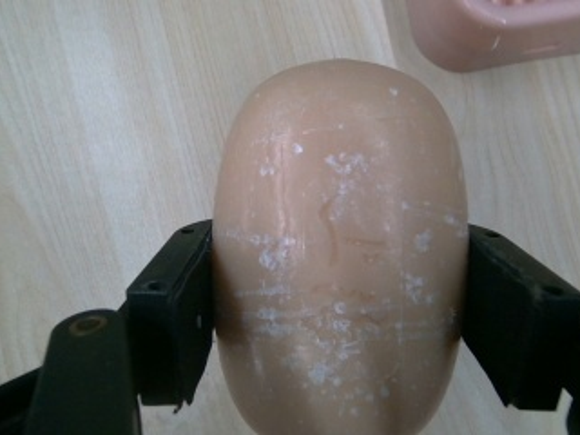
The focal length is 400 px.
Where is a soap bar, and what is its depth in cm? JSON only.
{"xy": [339, 214], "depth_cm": 7.0}
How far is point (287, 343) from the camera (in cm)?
7.2
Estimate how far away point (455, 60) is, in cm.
15.2
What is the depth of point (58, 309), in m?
0.153
